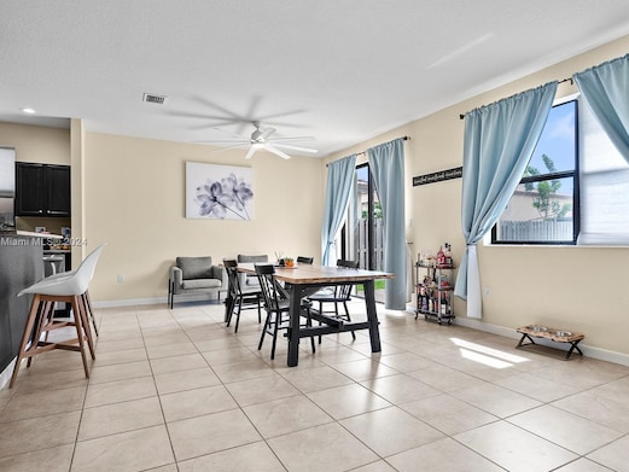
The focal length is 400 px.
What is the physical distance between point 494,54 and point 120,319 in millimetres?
5310

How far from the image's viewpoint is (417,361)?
11.0ft

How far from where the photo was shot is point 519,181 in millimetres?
4128

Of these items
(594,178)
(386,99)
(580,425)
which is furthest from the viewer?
(386,99)

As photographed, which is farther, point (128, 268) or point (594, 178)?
point (128, 268)

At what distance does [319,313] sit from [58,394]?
2436mm

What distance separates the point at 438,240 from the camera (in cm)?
513

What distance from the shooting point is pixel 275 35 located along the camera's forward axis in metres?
3.33

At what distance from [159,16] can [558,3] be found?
2.95 meters

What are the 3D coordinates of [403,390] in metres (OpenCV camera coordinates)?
(0.62, 1.07, 2.72)

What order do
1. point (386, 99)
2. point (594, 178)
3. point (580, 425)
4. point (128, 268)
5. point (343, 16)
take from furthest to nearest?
point (128, 268) → point (386, 99) → point (594, 178) → point (343, 16) → point (580, 425)

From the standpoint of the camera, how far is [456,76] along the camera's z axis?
4138mm

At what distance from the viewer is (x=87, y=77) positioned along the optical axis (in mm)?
4184

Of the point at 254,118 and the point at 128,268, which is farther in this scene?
the point at 128,268

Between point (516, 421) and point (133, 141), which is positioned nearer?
point (516, 421)

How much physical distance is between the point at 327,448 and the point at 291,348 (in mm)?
1359

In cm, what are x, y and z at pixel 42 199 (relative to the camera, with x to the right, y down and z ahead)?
(-387, -51, 570)

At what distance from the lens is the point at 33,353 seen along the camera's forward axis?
2.79 m

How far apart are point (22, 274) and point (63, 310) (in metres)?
2.54

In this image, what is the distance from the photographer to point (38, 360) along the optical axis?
11.3 ft

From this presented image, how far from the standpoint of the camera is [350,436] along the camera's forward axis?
2.08 meters

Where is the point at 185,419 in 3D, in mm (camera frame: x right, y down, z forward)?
(-754, 1073, 2303)

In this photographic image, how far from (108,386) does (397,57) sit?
3.66 meters
